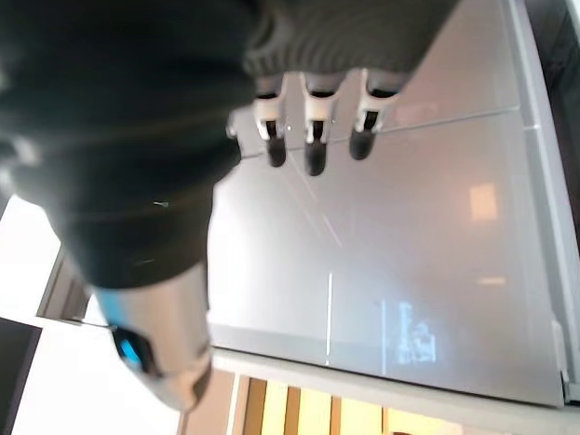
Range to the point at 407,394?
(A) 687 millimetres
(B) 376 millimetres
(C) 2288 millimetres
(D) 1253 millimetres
B
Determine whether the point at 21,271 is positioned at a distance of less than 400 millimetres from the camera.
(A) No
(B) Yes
A
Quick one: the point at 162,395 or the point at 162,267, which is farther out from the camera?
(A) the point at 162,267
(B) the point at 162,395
B
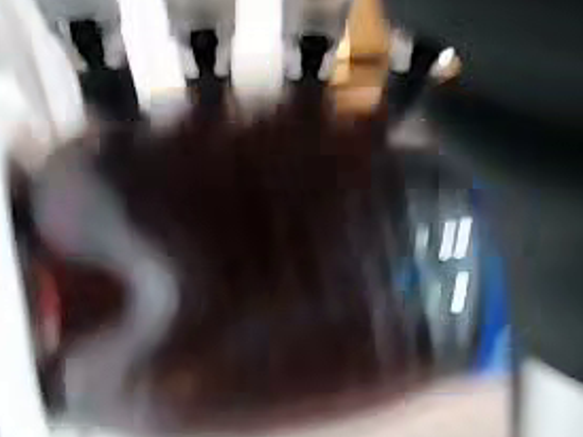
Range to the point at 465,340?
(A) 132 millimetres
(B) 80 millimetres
A
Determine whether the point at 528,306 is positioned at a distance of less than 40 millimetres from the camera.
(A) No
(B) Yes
A
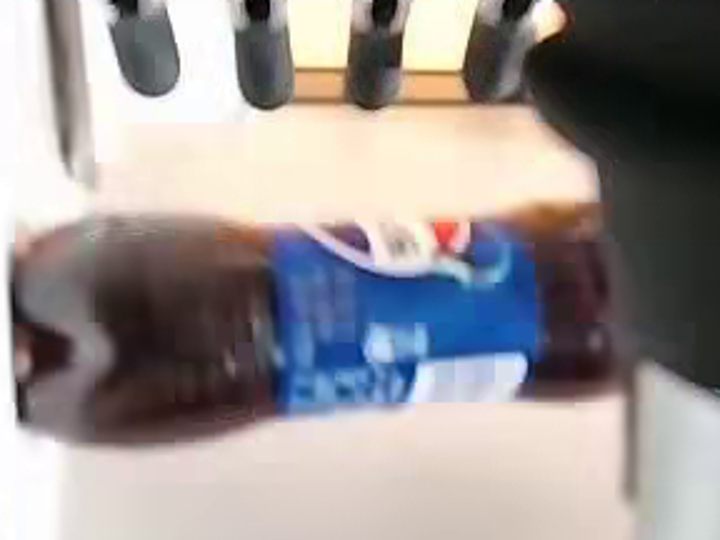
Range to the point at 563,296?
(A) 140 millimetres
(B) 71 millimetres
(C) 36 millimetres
A
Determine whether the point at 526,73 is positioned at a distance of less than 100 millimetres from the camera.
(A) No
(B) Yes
B
